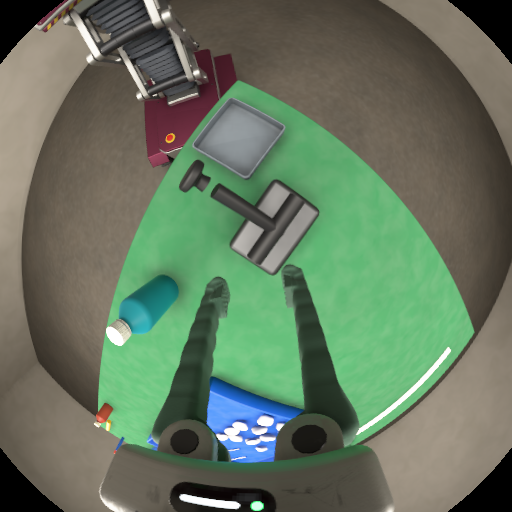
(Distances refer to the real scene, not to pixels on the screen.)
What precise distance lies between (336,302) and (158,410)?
741mm

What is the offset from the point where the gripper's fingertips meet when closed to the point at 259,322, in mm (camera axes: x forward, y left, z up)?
(216, -8, -114)

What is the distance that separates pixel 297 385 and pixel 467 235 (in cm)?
205.3

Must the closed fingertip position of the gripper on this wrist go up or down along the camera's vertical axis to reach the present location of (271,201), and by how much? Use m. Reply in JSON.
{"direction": "up", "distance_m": 0.104}

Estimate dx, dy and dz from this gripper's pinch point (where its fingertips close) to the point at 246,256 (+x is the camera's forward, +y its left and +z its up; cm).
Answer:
(11.9, 1.4, 2.5)

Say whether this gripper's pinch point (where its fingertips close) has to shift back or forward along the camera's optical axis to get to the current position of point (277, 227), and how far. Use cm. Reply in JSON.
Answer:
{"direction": "forward", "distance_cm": 8.9}

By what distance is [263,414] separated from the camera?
0.458m

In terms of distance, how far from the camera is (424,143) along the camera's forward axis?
34.44 inches

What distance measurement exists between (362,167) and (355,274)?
21.8cm

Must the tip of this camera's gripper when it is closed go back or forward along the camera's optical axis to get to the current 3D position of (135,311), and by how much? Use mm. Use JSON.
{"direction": "forward", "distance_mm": 66}

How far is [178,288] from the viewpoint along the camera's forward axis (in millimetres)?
373

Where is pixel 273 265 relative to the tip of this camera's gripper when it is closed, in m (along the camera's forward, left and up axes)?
(0.121, -0.027, 0.011)

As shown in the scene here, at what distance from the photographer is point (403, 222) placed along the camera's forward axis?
33.3 centimetres

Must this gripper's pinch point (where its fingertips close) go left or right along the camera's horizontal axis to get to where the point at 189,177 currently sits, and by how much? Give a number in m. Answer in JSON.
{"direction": "left", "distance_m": 0.066}

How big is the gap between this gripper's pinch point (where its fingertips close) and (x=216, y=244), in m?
0.199

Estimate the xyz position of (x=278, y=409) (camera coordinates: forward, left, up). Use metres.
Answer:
(0.424, -0.064, -0.436)

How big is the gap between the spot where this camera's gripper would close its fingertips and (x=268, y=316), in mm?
236

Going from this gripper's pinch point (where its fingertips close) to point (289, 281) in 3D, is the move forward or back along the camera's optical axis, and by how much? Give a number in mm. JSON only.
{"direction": "back", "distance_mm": 30}

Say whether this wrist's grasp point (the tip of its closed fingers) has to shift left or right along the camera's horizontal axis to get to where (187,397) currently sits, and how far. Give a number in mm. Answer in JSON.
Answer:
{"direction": "left", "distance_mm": 24}

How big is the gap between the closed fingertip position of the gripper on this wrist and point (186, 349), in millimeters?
97
